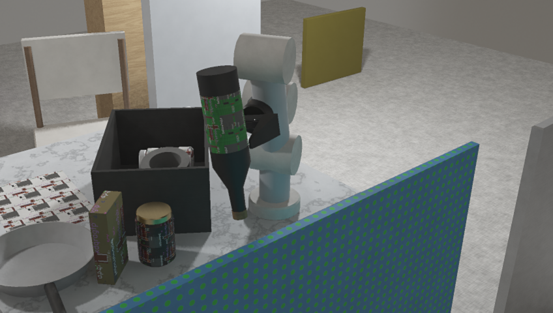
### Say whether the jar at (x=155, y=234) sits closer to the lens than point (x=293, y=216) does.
yes

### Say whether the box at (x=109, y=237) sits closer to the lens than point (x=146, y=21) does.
yes

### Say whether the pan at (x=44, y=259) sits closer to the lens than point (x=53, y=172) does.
yes

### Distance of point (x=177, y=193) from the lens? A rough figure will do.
about 5 feet

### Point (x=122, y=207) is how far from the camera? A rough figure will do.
about 4 feet

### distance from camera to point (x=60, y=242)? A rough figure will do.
about 5 feet

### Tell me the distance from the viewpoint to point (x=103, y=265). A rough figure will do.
about 4 feet

